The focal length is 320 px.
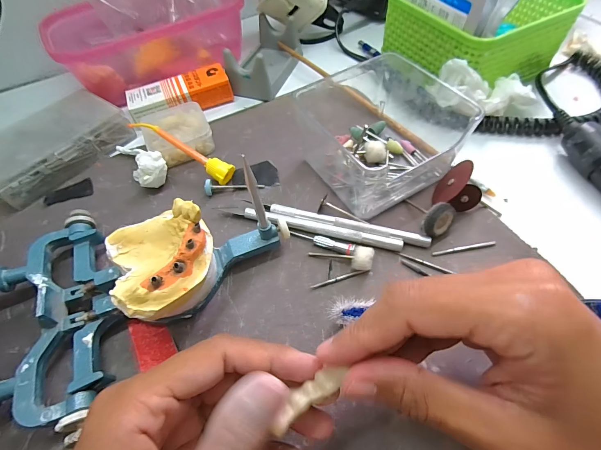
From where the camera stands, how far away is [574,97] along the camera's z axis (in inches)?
11.91

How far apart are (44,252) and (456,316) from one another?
24.7cm

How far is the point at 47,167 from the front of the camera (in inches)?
10.22

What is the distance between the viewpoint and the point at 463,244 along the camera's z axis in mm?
221

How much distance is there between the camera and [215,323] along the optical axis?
0.20m

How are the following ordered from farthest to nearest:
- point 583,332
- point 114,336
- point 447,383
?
point 114,336, point 447,383, point 583,332

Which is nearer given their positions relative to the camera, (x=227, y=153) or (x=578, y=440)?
(x=578, y=440)

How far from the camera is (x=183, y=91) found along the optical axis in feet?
1.01

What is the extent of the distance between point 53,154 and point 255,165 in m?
0.16

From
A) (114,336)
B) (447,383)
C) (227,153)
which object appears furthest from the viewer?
(227,153)

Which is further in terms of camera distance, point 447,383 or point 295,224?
point 295,224

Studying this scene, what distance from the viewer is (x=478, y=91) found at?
0.864 ft

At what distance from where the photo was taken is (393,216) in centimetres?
23.6

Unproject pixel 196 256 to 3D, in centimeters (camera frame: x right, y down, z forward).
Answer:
(-5.7, 1.7, 17.2)

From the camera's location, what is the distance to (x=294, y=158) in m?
0.27

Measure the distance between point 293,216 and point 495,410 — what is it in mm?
160

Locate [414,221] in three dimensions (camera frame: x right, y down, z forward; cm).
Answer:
(8.3, -0.2, 23.1)

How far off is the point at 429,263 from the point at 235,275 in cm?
13.1

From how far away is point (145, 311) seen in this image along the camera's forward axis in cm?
15.7

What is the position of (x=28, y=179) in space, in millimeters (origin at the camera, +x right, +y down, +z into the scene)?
(-215, -36, 252)

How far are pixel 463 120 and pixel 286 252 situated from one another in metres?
0.20

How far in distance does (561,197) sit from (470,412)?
0.21m

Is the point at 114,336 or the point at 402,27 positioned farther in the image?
the point at 402,27
